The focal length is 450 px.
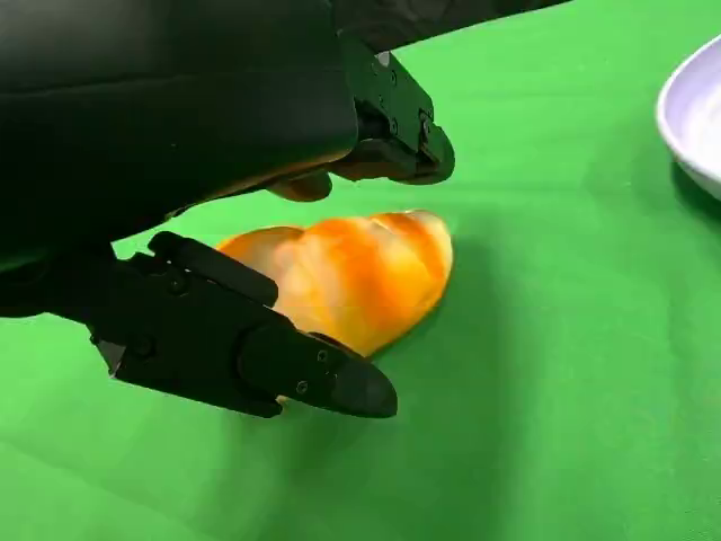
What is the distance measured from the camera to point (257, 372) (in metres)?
0.100

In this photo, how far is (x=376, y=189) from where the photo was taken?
0.888 ft

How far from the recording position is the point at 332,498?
0.144 m

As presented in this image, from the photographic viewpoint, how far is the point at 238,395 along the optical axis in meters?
0.100

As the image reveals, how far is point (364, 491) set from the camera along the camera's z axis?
0.141 metres

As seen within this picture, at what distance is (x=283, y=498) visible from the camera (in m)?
0.151

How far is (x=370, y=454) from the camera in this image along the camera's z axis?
0.150m

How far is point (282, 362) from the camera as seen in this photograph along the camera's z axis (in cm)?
10.4

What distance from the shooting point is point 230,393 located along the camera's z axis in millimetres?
99
